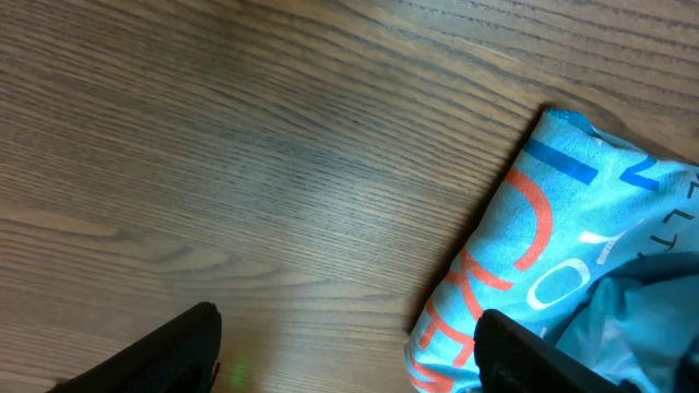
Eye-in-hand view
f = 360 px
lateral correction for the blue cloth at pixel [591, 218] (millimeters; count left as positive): -119
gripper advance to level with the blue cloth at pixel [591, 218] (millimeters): 80
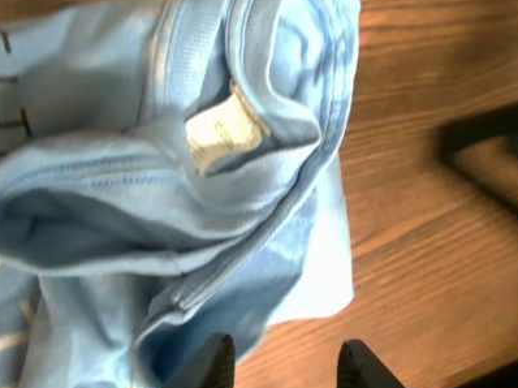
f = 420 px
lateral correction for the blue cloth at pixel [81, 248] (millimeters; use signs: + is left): 80
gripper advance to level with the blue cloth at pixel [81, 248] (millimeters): 68
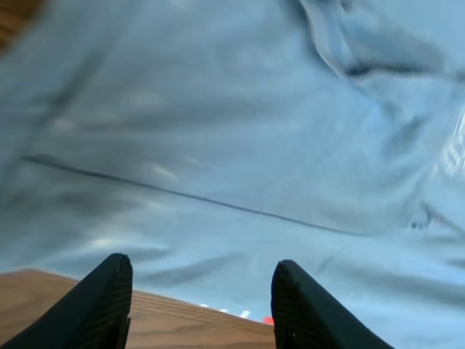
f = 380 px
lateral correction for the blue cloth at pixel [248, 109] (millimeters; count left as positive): -24
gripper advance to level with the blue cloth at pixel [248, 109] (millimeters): 119
